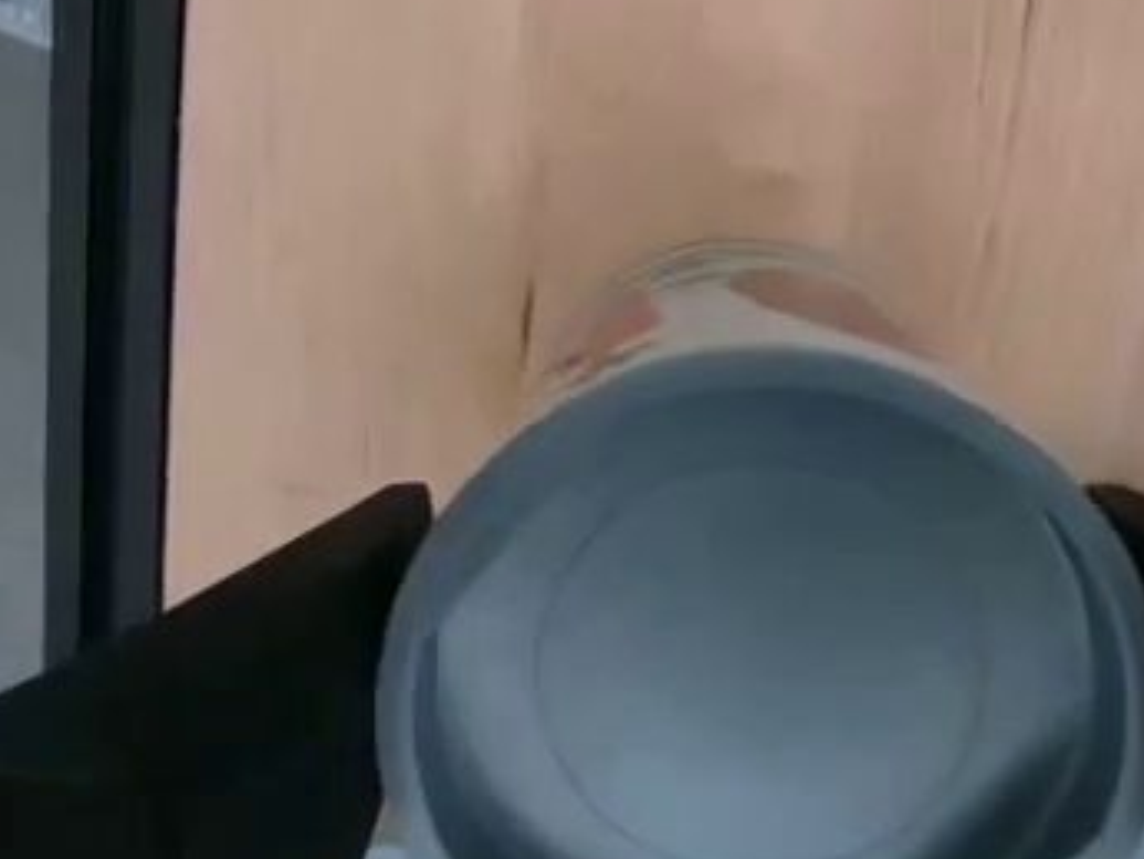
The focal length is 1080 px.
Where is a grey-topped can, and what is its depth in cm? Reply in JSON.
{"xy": [774, 631], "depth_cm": 8.7}
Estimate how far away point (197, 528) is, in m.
0.165
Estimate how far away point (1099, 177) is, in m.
0.153
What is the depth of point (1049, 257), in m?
0.156
